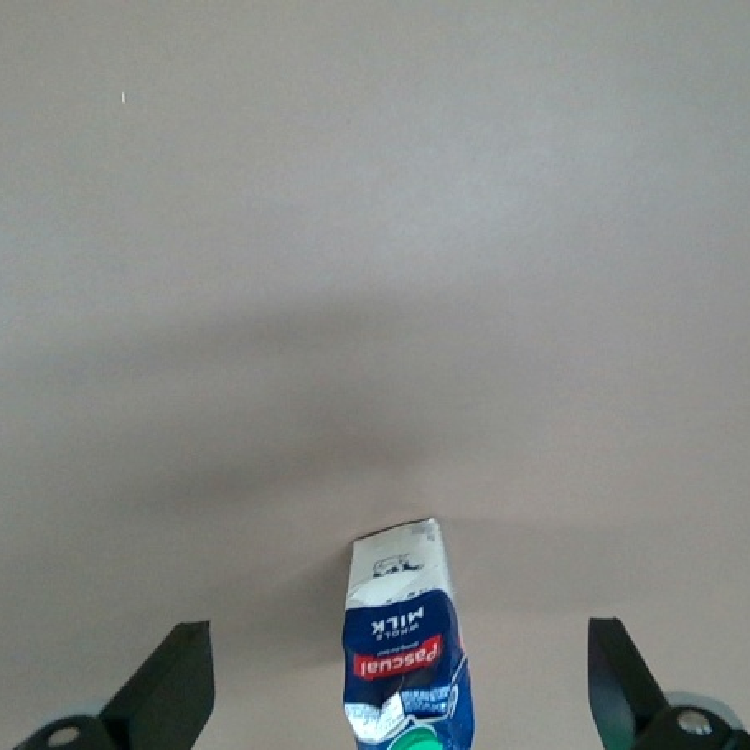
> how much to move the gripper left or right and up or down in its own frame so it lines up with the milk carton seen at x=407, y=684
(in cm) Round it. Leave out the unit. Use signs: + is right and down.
-1, 12
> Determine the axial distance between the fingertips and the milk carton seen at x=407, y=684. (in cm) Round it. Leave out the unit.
17
